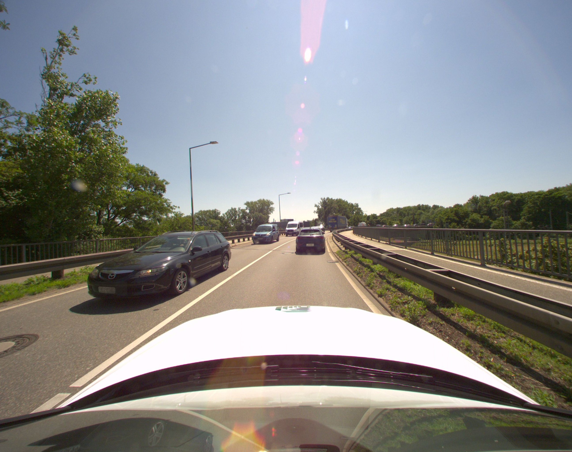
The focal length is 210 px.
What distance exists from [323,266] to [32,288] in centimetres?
791

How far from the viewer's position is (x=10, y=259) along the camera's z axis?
7385mm

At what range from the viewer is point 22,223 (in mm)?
11102

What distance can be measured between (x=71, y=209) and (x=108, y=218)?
9729 millimetres

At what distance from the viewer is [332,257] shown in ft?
33.5

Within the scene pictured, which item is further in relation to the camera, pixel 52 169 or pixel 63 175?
pixel 63 175

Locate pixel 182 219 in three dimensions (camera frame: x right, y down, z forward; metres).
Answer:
(-9.00, -0.39, 17.97)

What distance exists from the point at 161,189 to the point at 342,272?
16.9 m

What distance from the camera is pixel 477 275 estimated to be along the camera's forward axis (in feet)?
16.5

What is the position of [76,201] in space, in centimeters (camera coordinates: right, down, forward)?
(-937, -101, 941)

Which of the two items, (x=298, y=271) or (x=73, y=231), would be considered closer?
(x=298, y=271)

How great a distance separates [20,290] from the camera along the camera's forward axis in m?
4.90

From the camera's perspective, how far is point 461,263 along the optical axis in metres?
6.43

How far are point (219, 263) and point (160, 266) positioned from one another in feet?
12.2

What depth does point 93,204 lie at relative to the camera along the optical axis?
32.8 ft

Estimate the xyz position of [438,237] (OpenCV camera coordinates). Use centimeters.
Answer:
(546, 47, 790)

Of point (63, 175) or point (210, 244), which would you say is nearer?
point (210, 244)

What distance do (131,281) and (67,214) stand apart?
7.65 metres

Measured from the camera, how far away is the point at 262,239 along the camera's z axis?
1945 cm

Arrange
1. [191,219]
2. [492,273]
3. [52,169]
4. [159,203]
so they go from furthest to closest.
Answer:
[191,219] → [159,203] → [52,169] → [492,273]

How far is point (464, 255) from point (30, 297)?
11427 mm

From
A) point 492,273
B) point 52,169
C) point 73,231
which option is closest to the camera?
point 492,273

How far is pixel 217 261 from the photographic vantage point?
6925mm
